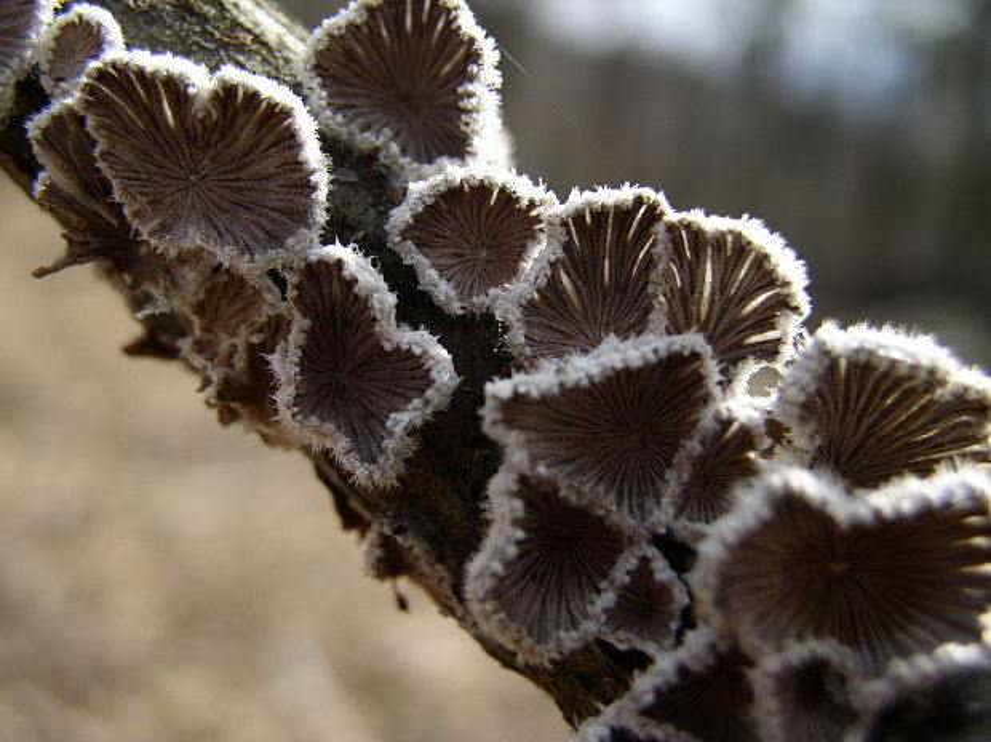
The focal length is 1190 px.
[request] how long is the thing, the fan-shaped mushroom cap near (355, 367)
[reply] About 0.02 m
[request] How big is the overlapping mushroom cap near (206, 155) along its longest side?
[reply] About 0.02 m
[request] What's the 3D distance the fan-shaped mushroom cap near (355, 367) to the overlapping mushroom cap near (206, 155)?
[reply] About 0.02 m
